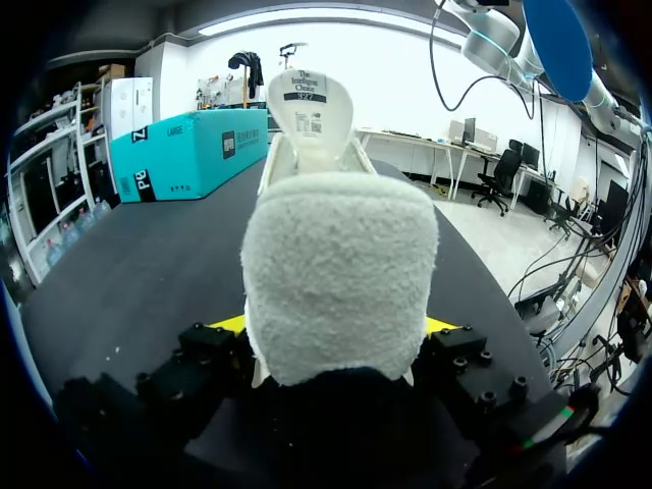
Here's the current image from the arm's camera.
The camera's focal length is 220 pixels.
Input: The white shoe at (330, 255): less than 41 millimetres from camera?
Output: no
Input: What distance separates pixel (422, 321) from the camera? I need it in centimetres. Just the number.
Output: 6.5
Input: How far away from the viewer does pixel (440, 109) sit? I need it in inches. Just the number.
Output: 102.9
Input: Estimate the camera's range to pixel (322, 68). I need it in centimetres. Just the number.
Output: 233.2
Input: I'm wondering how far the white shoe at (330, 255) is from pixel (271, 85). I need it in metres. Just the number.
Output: 0.144
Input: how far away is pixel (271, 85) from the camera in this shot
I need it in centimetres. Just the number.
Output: 12.4
